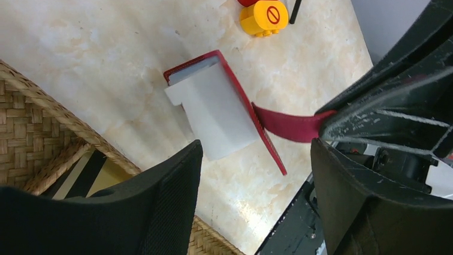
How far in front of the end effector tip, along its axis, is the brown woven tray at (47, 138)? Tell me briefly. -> Looks like 42mm.
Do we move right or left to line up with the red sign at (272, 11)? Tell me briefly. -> right
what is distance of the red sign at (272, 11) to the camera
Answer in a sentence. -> The red sign at (272, 11) sits about 346mm away.
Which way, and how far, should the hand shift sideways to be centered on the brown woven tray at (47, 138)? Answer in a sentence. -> That's 181mm to the left.
